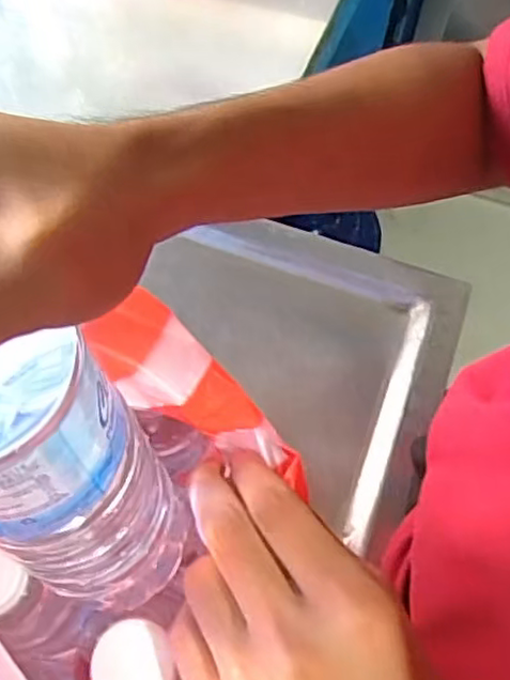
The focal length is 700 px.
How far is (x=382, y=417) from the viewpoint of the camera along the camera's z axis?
1.660ft

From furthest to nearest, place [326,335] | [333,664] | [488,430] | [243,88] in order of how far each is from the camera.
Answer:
[243,88] → [326,335] → [488,430] → [333,664]

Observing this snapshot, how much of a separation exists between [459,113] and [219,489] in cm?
18.7

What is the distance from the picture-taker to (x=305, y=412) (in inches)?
19.82

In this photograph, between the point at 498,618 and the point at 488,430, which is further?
the point at 488,430

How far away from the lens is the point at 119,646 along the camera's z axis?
26.1 cm

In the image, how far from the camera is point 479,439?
353 mm

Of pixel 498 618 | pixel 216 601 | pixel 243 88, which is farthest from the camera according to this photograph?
pixel 243 88

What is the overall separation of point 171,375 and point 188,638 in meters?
0.09

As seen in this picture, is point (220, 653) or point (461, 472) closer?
point (220, 653)

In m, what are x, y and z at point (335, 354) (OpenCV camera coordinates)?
(0.059, 0.010, 0.531)

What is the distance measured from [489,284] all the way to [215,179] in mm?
393

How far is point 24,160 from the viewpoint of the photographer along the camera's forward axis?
5.89 inches

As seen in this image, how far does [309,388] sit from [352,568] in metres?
0.29

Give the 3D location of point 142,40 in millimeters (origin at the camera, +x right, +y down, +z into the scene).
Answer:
(-117, -313, 703)

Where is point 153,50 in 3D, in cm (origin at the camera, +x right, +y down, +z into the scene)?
(-10.4, -29.6, 69.1)

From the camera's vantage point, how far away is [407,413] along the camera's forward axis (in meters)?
0.50

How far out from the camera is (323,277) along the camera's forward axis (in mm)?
555

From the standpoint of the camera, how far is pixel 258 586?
234mm

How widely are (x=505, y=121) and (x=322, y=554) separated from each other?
0.670ft

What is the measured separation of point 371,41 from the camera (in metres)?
1.38

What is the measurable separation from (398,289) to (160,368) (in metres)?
0.32
